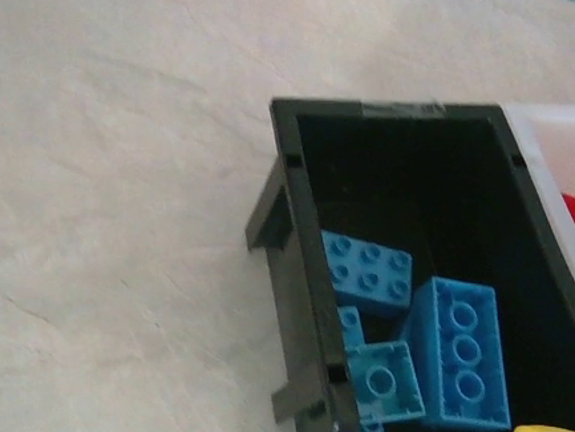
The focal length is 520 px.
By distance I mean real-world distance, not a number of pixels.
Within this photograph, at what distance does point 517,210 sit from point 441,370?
8.2cm

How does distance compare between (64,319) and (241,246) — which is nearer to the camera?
(64,319)

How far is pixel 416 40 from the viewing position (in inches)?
16.27

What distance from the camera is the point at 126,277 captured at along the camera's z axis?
0.846ft

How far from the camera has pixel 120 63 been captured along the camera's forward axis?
0.327 metres

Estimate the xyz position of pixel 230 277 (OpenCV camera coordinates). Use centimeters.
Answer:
(-3.0, 3.2, 27.3)

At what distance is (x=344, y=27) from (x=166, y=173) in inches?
7.45

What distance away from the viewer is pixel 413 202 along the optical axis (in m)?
0.325

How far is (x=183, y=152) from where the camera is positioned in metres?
0.306

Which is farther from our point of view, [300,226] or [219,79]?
[219,79]

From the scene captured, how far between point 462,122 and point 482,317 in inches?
3.69

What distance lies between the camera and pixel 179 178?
0.971 feet

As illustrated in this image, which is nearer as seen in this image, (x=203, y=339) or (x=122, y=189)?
(x=203, y=339)

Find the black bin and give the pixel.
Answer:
(291, 237)

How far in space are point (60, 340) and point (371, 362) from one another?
144mm

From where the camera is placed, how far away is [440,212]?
303 millimetres

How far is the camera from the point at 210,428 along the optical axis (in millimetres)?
232

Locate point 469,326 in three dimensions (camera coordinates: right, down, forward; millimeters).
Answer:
(82, 50, 242)
